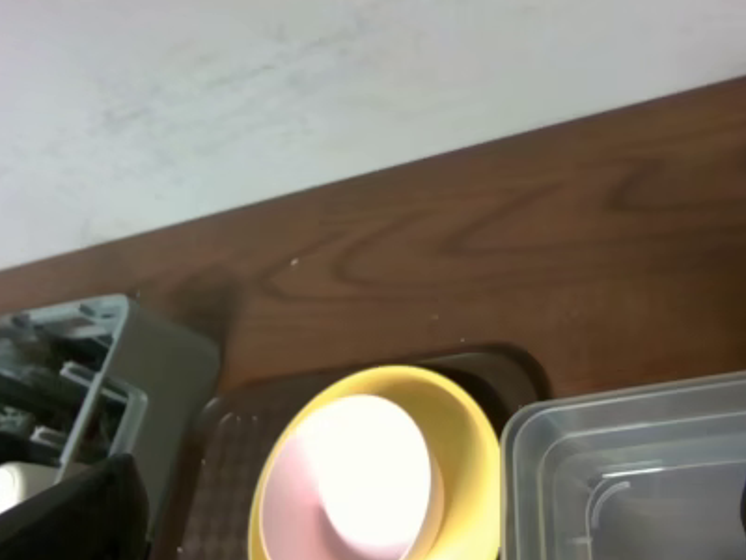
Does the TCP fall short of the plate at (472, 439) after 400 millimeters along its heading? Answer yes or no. no
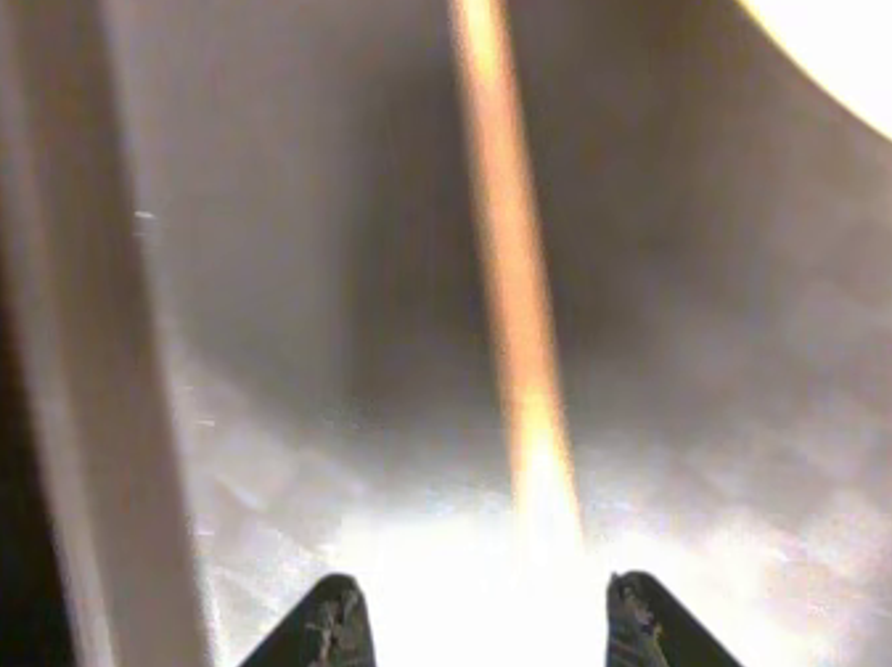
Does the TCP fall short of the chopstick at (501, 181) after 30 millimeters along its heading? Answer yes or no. yes
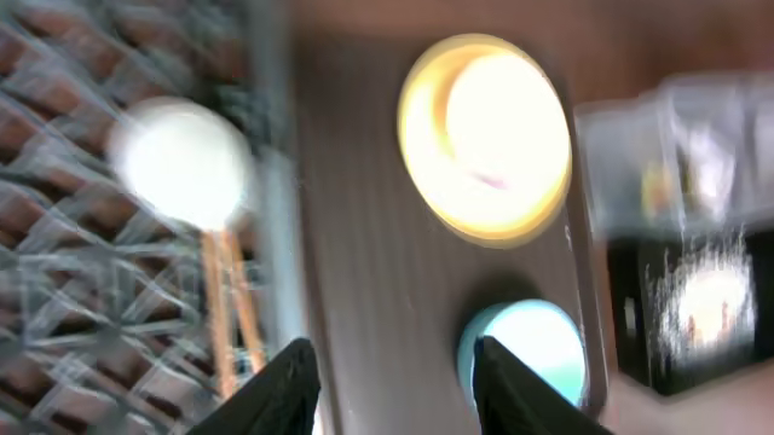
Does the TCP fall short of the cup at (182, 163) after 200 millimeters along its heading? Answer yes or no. no
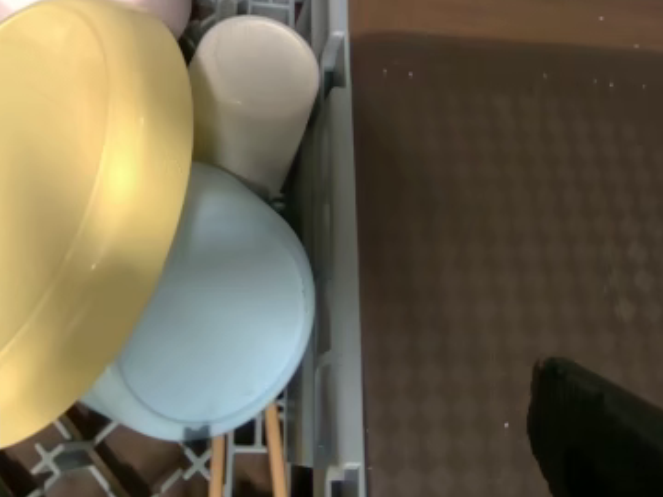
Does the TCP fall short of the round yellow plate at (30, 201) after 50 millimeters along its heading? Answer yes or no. yes
